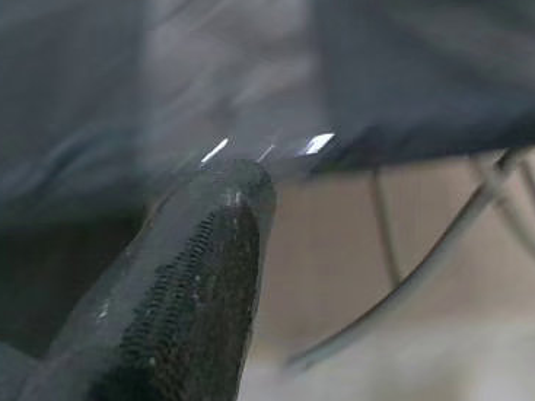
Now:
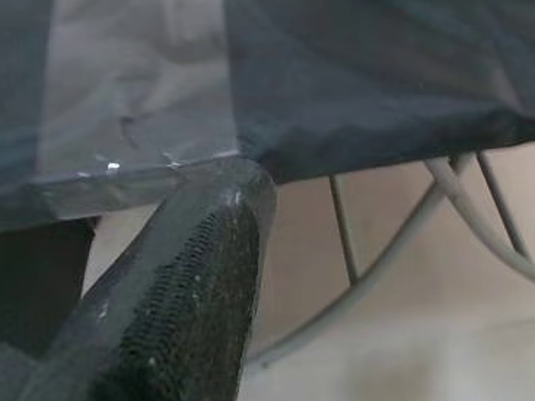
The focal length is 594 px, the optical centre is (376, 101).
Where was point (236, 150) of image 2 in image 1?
[325, 142]
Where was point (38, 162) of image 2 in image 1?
[146, 148]
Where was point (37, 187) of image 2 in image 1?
[145, 171]
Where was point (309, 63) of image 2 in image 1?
[389, 61]
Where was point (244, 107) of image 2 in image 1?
[331, 100]
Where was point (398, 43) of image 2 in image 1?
[472, 43]
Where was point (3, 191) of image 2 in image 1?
[114, 174]
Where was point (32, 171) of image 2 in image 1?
[141, 156]
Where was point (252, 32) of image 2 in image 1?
[334, 33]
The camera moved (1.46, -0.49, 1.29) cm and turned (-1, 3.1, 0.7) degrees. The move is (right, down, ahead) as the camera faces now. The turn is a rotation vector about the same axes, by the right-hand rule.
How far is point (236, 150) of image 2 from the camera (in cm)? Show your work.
Same point in image 1: (325, 142)
Lens distortion: small
Without the rotation = (325, 142) rotated by (1, -3.1, -0.7) degrees = (293, 133)
Shift in x = 293 - 236 = 57 px
Pixels from centre = 293 - 376 = -83 px
Depth = (focal length · move right - pixels from centre · move ahead) / shift = (594 · 1.46 - (-83) · 1.29) / 57 = (867.24 - (-107.07)) / 57 = 974.31 / 57 = 17.1 cm
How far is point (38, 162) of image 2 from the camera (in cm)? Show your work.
Same point in image 1: (146, 148)
Lens distortion: small
Without the rotation = (146, 148) rotated by (1, -3.1, -0.7) degrees = (109, 142)
Shift in x = 109 - 38 = 71 px
Pixels from centre = 109 - 376 = -267 px
Depth = (focal length · move right - pixels from centre · move ahead) / shift = (594 · 1.46 - (-267) · 1.29) / 71 = (867.24 - (-344.43)) / 71 = 1211.67 / 71 = 17.1 cm
